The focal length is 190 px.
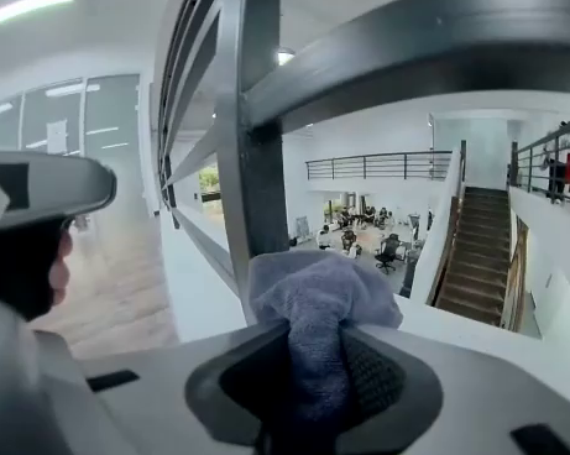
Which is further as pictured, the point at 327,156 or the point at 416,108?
the point at 327,156

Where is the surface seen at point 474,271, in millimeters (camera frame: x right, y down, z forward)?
(3576, 856, 2450)

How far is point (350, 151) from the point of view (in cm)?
676.9

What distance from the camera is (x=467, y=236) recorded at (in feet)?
9.555

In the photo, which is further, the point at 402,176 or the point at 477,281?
the point at 402,176

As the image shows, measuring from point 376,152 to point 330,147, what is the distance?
2127 mm

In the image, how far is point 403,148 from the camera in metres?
5.184

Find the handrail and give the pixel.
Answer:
(475, 35)

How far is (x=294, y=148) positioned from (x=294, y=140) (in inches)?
15.52

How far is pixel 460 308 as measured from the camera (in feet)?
7.351

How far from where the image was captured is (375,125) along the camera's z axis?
224.06 inches

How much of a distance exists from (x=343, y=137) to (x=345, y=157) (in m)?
0.875

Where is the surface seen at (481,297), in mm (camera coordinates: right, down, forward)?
(3397, 1255, 2094)

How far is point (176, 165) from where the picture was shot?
19.387ft

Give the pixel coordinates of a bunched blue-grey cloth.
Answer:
(322, 288)

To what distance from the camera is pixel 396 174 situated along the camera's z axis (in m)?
5.496

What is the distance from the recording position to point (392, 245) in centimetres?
536.7

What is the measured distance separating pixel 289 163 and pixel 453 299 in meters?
7.596

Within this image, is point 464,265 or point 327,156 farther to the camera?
point 327,156

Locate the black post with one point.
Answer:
[249,163]
